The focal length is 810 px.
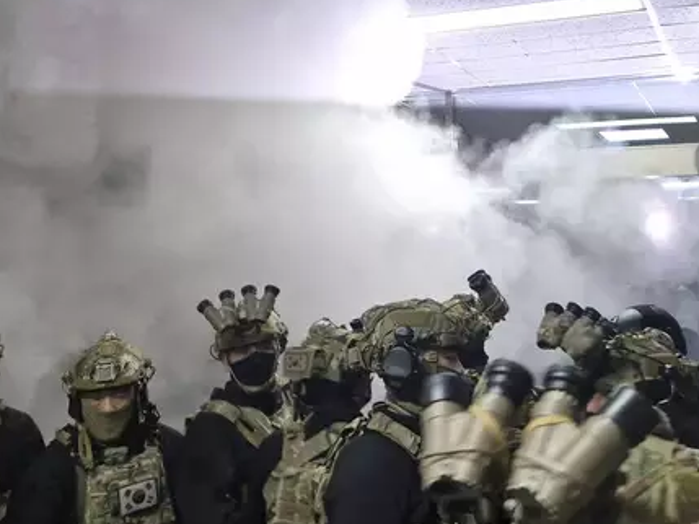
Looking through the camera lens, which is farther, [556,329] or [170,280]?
[170,280]

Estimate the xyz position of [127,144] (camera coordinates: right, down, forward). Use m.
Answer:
(-0.60, -0.32, 2.22)

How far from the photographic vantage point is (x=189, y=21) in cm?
212

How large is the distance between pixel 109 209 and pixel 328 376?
784 millimetres

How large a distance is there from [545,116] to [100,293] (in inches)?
51.1

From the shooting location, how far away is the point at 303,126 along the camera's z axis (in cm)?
215

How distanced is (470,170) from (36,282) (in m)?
1.18

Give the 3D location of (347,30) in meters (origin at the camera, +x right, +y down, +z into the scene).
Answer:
(0.00, -0.59, 2.06)

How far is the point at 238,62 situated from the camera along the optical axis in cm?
215

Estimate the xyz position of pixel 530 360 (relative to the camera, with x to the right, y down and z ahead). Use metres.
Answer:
(0.39, 0.21, 1.77)

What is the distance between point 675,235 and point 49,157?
1686mm

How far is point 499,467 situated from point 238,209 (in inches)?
40.4

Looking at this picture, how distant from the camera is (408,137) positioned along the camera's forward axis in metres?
2.13

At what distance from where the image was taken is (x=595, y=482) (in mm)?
1480

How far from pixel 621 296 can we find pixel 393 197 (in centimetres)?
62

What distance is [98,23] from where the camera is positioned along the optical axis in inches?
84.0

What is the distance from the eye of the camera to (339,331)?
6.66 feet

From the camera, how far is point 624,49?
7.40ft

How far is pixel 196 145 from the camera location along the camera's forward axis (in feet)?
7.29
